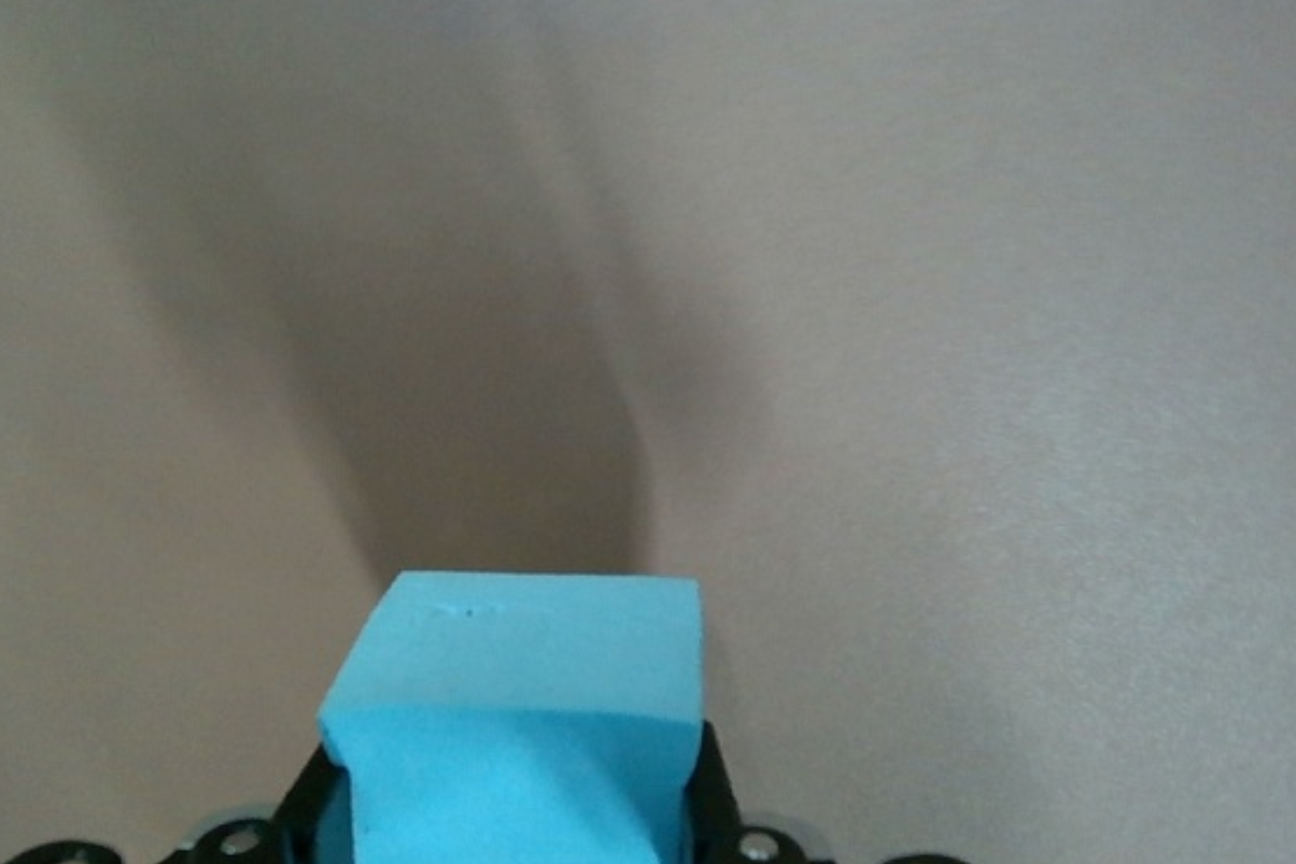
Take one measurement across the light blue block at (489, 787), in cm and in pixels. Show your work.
Physical size ≈ 4.9 cm
Edges: (353, 787), (681, 787)
Size in pixels = 681 - 353 = 328 px
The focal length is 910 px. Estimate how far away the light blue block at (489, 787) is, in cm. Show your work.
Depth = focal length * physical size / size in pixels = 910 * 4.9 / 328 = 13.6 cm
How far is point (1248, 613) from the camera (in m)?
0.20
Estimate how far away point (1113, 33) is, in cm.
17.1
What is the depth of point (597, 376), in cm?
21.3
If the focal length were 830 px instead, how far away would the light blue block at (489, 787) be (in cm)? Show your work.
Depth = focal length * physical size / size in pixels = 830 * 4.9 / 328 = 12.4 cm
